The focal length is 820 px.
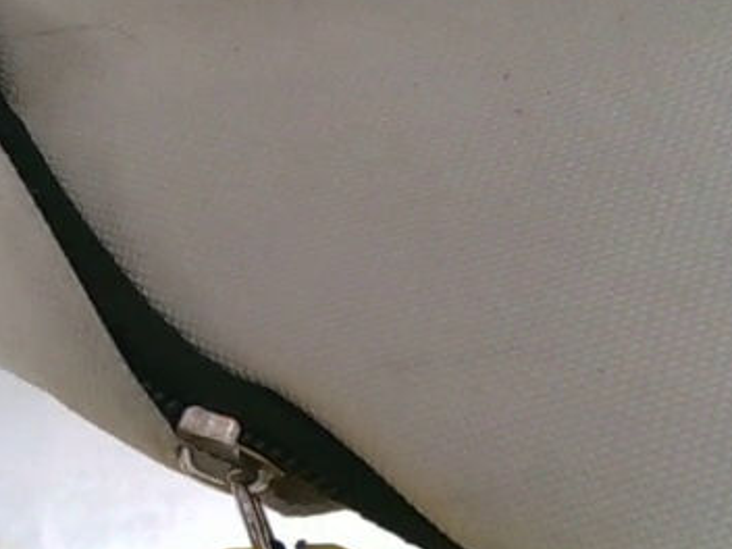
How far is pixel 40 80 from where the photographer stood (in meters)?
0.135

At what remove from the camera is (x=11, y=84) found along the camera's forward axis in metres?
0.136

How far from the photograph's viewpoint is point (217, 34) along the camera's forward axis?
13.4 centimetres

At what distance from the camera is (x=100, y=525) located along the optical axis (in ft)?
0.509

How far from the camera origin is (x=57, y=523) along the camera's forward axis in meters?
0.155

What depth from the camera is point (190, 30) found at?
13.4 centimetres

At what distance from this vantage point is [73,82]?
0.134 metres

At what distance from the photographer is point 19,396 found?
0.151 metres

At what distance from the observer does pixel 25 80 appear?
0.136m
